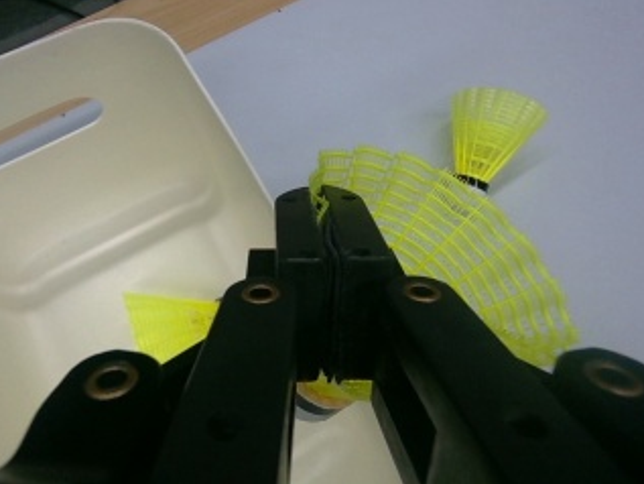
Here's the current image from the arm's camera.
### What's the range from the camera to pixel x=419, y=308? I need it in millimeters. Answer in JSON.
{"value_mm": 76}

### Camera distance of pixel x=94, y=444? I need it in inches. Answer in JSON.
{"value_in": 2.0}

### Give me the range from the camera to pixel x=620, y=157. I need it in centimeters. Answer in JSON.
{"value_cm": 36.1}

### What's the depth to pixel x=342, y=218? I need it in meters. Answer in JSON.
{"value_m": 0.108}

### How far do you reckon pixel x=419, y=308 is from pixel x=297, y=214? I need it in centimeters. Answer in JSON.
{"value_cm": 4.4}

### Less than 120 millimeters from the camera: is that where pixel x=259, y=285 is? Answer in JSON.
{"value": true}

